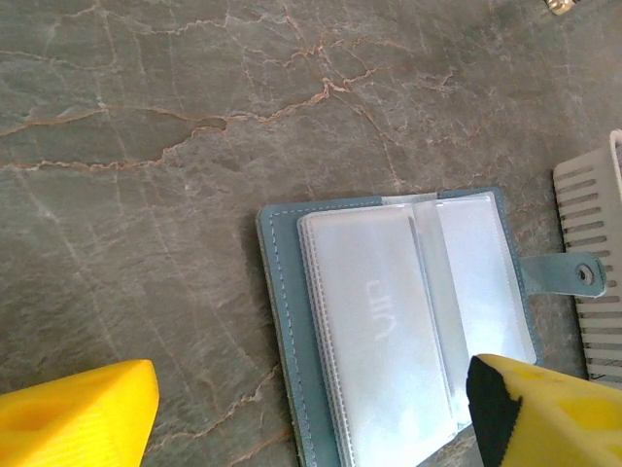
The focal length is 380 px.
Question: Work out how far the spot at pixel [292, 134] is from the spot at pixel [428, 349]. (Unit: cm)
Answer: The estimated distance from the spot at pixel [428, 349] to the spot at pixel [292, 134] is 9.8 cm.

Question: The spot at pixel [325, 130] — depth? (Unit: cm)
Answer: The photo places the spot at pixel [325, 130] at a depth of 15.3 cm.

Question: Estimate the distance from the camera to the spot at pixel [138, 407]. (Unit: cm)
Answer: Measured from the camera, the spot at pixel [138, 407] is 8.6 cm away.

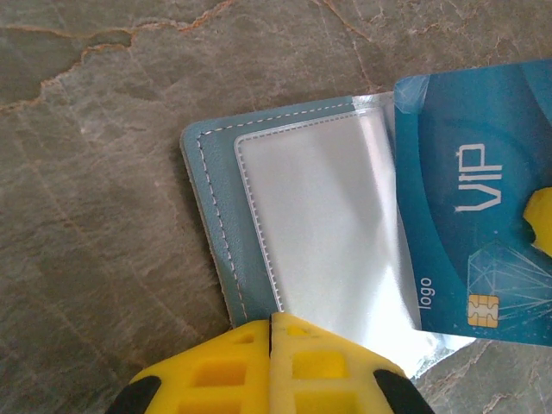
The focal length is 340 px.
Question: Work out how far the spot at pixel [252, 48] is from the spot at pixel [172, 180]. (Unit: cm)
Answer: The estimated distance from the spot at pixel [172, 180] to the spot at pixel [252, 48] is 4.8 cm.

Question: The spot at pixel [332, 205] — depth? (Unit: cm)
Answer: The photo places the spot at pixel [332, 205] at a depth of 10.4 cm.

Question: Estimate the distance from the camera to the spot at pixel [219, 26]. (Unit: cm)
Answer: Measured from the camera, the spot at pixel [219, 26] is 9.7 cm away.

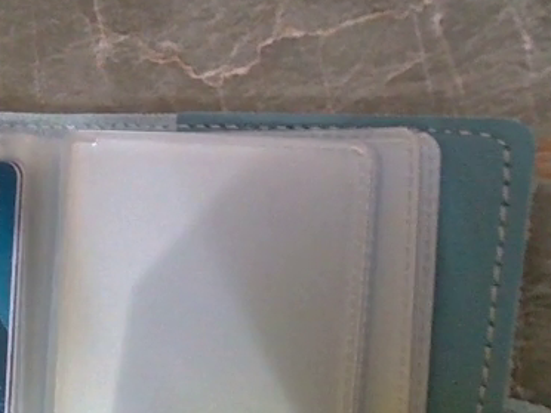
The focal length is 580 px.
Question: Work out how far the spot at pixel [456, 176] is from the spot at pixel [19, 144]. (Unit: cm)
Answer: The estimated distance from the spot at pixel [19, 144] to the spot at pixel [456, 176] is 7.8 cm.

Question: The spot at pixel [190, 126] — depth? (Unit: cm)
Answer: The photo places the spot at pixel [190, 126] at a depth of 10.8 cm.

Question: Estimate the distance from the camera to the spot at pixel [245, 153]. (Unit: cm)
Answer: Measured from the camera, the spot at pixel [245, 153] is 9.5 cm away.

